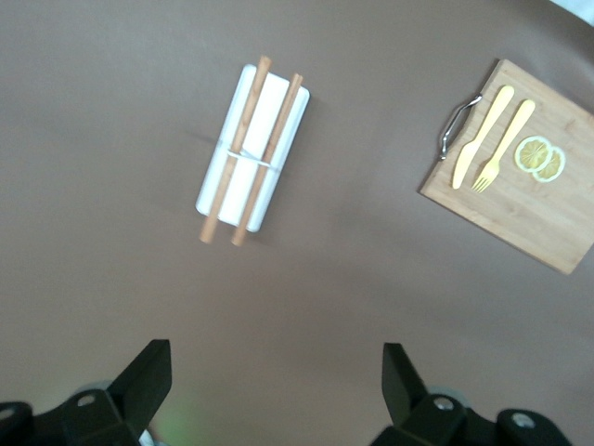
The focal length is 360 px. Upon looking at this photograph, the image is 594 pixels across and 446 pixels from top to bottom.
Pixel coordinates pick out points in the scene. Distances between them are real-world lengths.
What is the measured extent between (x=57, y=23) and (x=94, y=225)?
0.967 feet

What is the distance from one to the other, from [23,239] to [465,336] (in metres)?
0.80

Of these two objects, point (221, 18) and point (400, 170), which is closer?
point (221, 18)

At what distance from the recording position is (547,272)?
663 mm

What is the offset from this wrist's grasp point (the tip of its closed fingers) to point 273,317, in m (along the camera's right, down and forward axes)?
(-0.037, 0.100, 0.481)

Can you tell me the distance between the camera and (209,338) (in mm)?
647

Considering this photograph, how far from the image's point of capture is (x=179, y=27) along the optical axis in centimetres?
51.8

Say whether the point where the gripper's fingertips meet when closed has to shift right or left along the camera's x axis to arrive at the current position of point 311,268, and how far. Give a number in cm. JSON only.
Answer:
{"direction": "right", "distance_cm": 3.0}

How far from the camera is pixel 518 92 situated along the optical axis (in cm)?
57.2

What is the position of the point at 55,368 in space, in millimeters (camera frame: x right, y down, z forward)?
(-439, 254, 640)

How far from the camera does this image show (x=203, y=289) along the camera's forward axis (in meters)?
0.62

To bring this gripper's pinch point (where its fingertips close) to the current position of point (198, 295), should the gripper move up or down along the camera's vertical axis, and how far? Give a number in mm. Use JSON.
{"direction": "down", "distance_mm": 58}

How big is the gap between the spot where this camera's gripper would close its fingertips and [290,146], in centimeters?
45.0

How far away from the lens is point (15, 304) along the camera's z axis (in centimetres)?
60.5

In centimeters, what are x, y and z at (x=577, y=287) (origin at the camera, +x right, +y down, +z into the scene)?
(52.6, 11.5, 67.5)

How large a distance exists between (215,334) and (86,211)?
29.8 cm

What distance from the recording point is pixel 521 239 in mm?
634

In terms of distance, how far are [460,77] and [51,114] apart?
2.072 feet

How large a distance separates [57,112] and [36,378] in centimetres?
46.9

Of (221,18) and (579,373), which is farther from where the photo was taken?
(579,373)

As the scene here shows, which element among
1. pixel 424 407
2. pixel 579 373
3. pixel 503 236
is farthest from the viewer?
pixel 579 373

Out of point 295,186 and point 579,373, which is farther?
point 579,373

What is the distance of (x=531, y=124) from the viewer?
0.58 meters

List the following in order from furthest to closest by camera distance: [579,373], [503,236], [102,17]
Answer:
1. [579,373]
2. [503,236]
3. [102,17]

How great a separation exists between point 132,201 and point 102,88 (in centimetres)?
17.2

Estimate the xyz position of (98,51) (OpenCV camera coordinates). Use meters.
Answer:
(-0.292, -0.255, 0.518)

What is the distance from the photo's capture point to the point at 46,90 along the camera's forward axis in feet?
1.73
